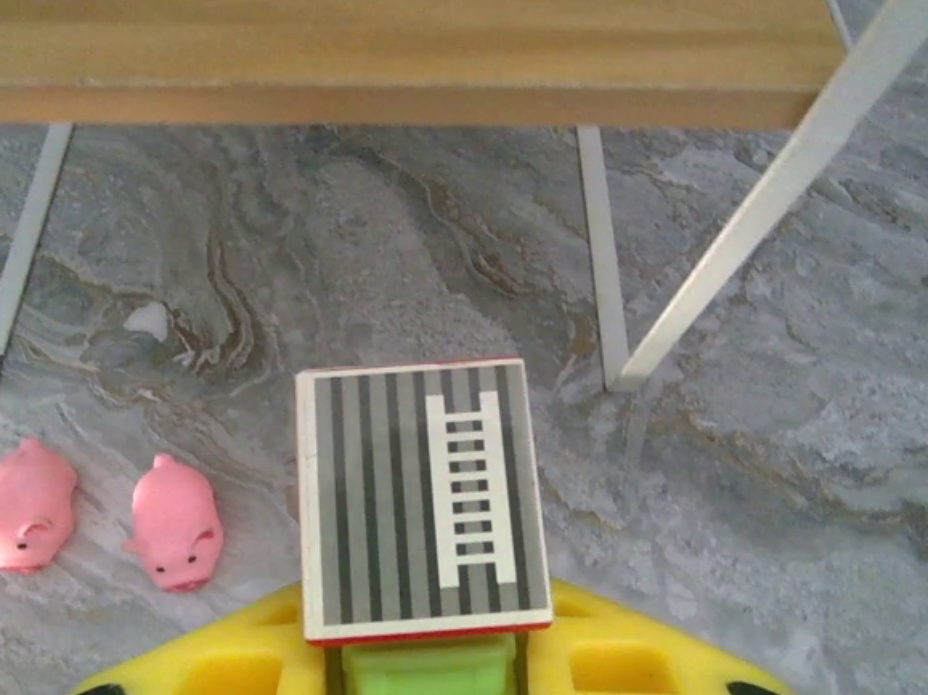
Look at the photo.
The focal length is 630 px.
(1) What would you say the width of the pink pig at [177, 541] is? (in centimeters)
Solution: Approx. 3.2 centimeters
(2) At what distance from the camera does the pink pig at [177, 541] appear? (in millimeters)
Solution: Approx. 224 millimeters
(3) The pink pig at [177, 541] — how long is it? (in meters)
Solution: Approx. 0.045 meters
